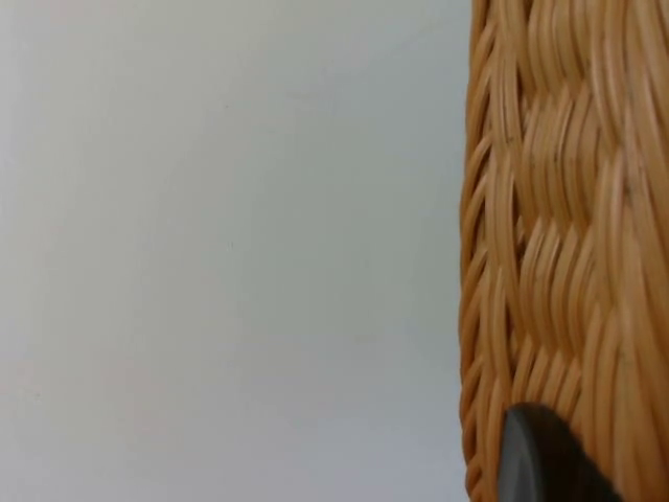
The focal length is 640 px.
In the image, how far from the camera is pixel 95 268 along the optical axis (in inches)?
10.28

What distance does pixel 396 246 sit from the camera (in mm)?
303

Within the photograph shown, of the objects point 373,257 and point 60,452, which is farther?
point 373,257

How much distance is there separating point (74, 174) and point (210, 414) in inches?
4.47

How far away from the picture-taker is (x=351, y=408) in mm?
292

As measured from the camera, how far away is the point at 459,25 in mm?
318

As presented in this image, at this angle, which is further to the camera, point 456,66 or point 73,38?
point 456,66

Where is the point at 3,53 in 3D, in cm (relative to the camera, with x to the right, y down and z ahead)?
(-13.1, -8.2, 25.4)

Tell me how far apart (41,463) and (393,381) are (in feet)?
0.49

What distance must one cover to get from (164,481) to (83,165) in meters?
0.13

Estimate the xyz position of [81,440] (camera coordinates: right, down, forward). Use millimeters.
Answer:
(-102, 71, 257)

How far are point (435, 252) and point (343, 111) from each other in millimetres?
80

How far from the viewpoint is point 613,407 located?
0.08 meters

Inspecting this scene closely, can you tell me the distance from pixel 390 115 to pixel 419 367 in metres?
0.12

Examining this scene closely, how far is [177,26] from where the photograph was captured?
275 millimetres

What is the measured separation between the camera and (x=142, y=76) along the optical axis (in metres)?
0.27

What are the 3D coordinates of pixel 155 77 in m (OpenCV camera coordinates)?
(-0.077, -0.078, 0.272)

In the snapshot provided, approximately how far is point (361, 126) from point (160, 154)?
0.09 metres

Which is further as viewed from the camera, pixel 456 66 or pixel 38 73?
pixel 456 66

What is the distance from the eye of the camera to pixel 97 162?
263 millimetres

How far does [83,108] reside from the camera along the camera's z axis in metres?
0.26
